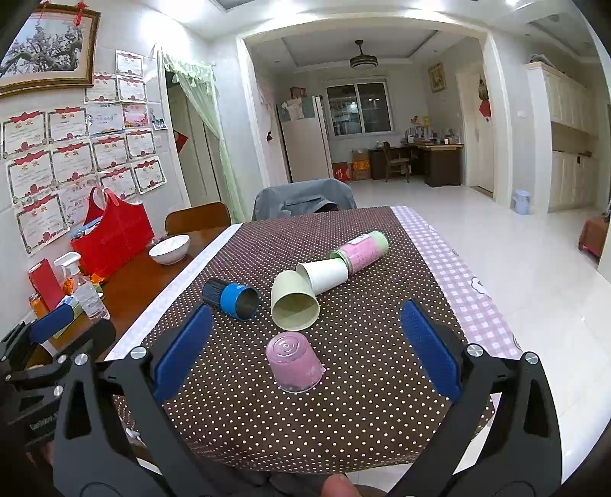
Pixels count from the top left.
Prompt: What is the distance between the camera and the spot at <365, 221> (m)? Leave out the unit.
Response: 0.769

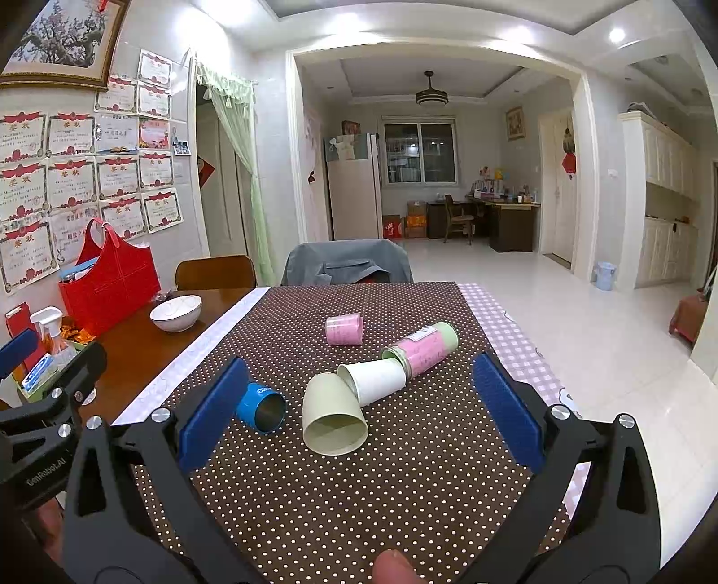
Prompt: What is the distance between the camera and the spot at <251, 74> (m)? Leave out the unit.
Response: 1.960

